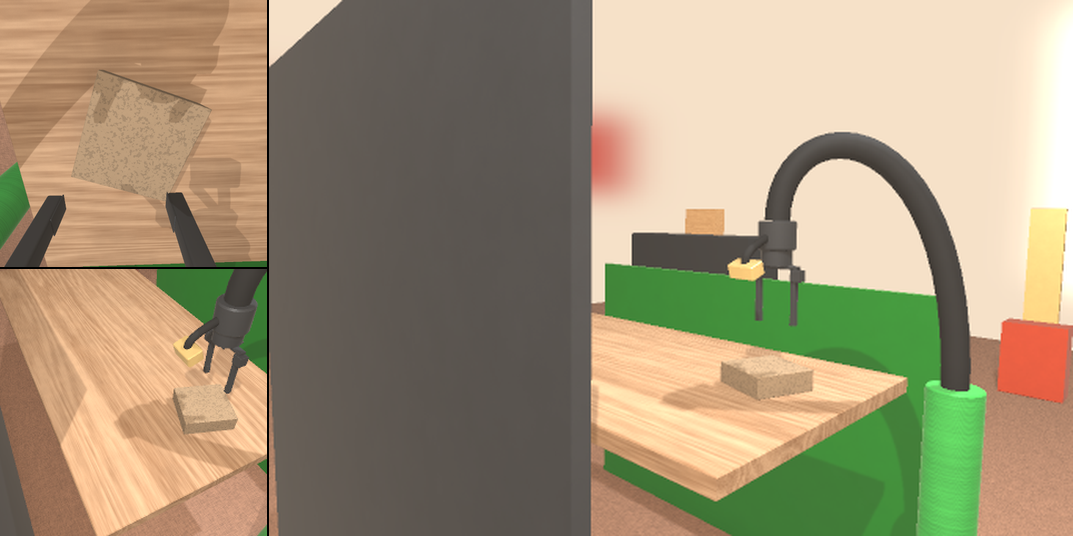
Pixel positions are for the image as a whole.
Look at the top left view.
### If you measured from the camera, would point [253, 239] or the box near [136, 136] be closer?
the box near [136, 136]

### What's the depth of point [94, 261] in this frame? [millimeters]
roughly 290 millimeters

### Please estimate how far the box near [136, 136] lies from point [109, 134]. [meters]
roughly 0.03 meters

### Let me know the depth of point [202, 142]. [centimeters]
roughly 22 centimeters

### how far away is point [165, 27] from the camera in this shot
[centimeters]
roughly 17 centimeters

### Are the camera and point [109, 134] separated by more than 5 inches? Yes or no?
yes

